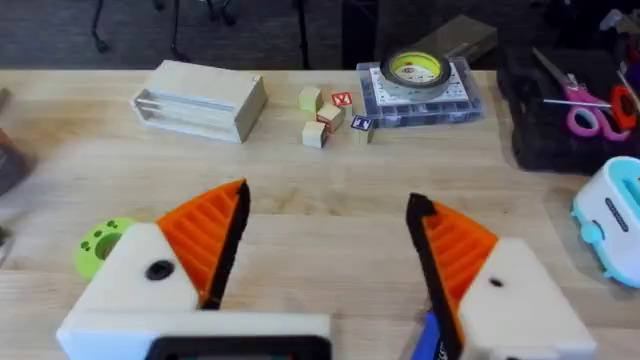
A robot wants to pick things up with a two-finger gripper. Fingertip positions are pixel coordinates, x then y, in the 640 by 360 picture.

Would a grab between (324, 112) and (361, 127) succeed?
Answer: No

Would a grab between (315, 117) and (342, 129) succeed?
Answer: Yes

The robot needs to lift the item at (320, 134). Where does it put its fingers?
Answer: [[298, 127], [338, 143]]

